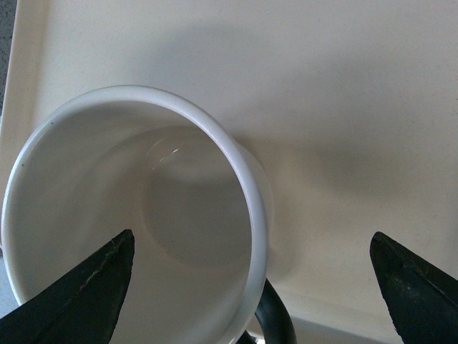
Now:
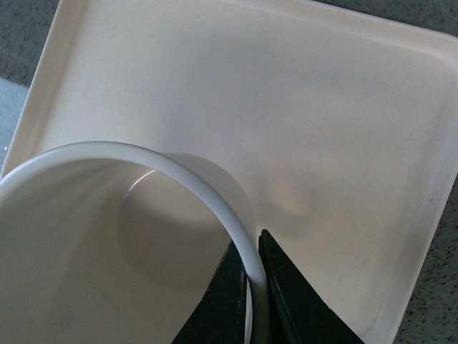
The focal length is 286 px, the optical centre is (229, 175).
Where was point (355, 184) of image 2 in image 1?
[399, 149]
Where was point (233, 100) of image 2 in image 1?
[228, 78]
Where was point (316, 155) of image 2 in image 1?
[342, 123]
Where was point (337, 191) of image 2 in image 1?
[378, 162]
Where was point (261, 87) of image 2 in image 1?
[258, 55]
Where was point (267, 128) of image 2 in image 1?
[274, 102]
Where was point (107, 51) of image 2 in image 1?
[77, 56]
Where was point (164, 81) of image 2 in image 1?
[145, 74]
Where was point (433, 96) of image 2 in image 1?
out of view
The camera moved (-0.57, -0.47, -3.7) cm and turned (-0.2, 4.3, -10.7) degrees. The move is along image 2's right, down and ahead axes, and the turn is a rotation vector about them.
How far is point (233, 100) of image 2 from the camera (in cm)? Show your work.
Match in image 1: (228, 78)
Lens distortion: small
Without the rotation = (228, 78) rotated by (0.2, -4.3, 10.7) degrees = (225, 76)
Parallax in y = 76 − 100 = -24 px
Pixels from centre = 76 − 175 = -99 px
Depth = (focal length × move down − pixels from centre × move ahead) ÷ parallax = (286 × (-0.47) − (-99) × (-3.7)) ÷ (-24) = (-134.42 − 366.3) ÷ (-24) = -500.72 ÷ (-24) = 20.9 cm
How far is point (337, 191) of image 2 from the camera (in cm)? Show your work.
Match in image 1: (378, 162)
Lens distortion: small
Without the rotation = (378, 162) rotated by (0.2, -4.3, 10.7) degrees = (352, 186)
Parallax in x = 352 − 337 = 15 px
Pixels from centre = 352 − 229 = 123 px
Depth = (focal length × move right − pixels from centre × move ahead) ÷ parallax = (286 × (-0.57) − 123 × (-3.7)) ÷ 15 = (-163.02 − (-455.1)) ÷ 15 = 292.08 ÷ 15 = 19.5 cm
